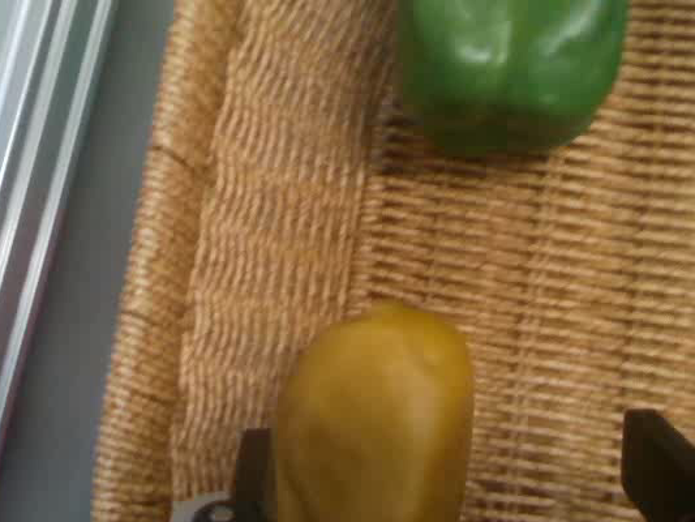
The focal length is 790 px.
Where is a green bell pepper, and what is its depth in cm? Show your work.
Position in the image: (506, 65)
Endpoints: (399, 77), (617, 77)
Span in the image = 617 - 399 = 218 px
True span ≈ 5.8 cm
Distance from the camera = focal length · true span / span in the image = 790 · 5.8 / 218 = 21.0 cm
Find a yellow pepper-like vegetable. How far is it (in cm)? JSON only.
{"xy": [378, 429], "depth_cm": 20.5}
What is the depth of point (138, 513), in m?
0.230
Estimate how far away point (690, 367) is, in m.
0.233
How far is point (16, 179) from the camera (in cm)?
44.7
